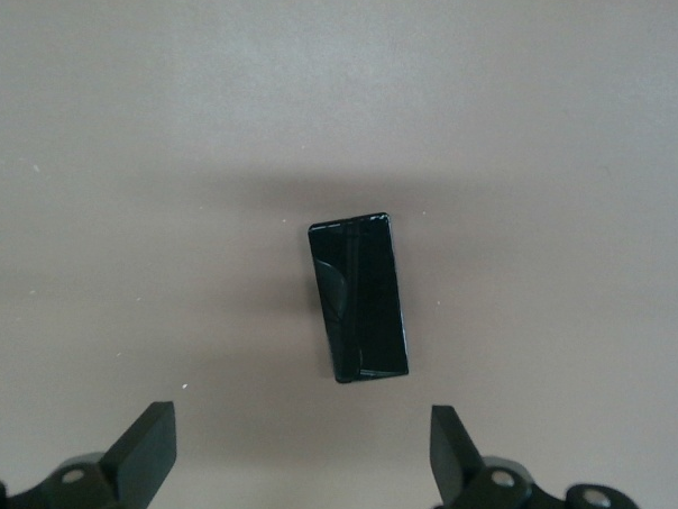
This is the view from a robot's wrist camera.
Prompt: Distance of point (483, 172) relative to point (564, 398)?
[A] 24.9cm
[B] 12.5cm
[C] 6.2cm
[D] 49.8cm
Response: A

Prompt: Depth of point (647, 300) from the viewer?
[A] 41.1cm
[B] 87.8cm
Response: A

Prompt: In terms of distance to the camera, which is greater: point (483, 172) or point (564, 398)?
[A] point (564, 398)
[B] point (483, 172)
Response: A

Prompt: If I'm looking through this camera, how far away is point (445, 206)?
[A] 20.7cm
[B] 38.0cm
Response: B

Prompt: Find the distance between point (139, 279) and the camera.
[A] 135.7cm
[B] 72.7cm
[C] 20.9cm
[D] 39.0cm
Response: D

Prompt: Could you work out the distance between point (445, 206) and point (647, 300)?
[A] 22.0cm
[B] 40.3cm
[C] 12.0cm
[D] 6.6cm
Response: A

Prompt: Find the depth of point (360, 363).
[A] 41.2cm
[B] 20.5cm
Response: A

